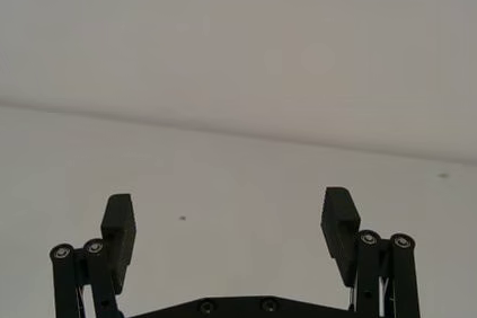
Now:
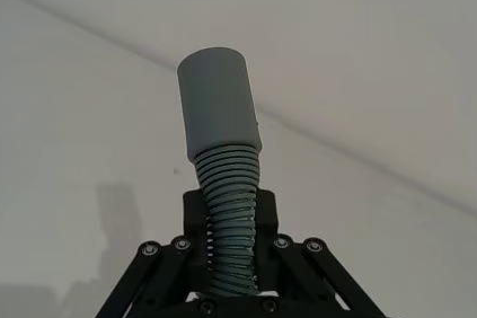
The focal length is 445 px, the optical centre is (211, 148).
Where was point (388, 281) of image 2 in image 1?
hidden
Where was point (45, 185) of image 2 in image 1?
[48, 268]
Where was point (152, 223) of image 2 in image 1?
[163, 273]
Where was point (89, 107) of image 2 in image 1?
[77, 182]
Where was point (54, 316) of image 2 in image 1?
out of view
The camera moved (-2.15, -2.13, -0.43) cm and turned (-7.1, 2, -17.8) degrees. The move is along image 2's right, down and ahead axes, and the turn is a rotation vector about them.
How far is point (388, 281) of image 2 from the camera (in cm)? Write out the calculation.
Match in image 1: hidden, so can't triangulate
Depth ≈ 34.7 cm
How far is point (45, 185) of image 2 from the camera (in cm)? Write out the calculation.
Match in image 1: (48, 268)
Lens distortion: small
Without the rotation = (48, 268) rotated by (7.1, -2, 17.8) degrees = (13, 155)
Disparity in x = 13 - 45 = -32 px
Pixels from centre = 13 - 211 = -198 px
Depth = (focal length * move right - pixels from centre * move ahead) / disparity = (445 * (-2.15) - (-198) * (-0.43)) / (-32) = (-956.75 - 85.14) / (-32) = -1041.89 / (-32) = 32.6 cm
